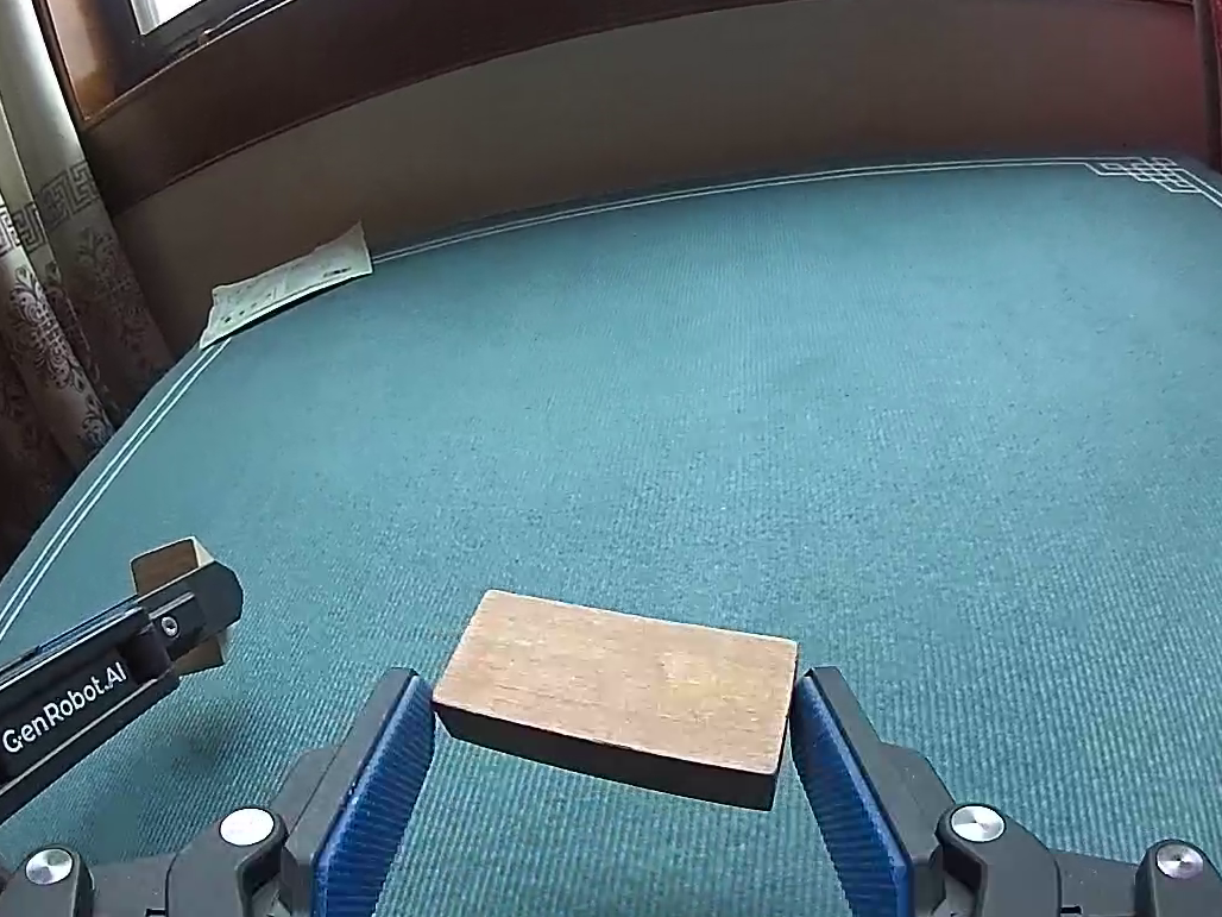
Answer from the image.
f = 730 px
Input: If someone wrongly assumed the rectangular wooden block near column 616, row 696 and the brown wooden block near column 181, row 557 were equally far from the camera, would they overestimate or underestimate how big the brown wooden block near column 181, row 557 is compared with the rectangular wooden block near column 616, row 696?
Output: underestimate
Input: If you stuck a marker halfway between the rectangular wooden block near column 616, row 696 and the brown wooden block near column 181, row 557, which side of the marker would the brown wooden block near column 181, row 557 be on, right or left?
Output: left
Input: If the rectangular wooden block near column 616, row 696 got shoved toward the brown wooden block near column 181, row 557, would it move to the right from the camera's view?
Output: no
